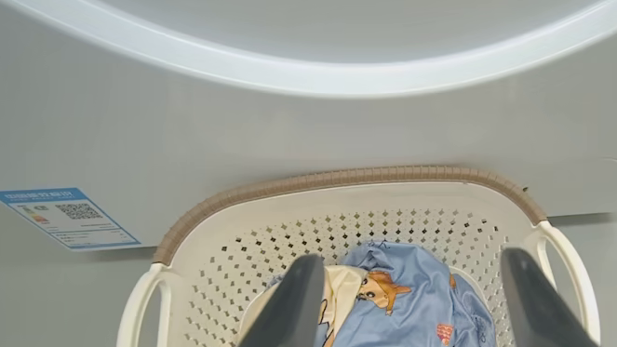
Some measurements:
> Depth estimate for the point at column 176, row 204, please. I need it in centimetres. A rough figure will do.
Looks like 39 centimetres.
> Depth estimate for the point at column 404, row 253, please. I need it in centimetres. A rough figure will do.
Looks like 40 centimetres.
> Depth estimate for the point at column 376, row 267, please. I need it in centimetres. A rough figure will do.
Looks like 40 centimetres.
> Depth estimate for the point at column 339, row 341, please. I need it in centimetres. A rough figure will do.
Looks like 37 centimetres.
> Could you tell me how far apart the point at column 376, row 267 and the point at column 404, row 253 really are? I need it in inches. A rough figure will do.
It's about 1 inch.
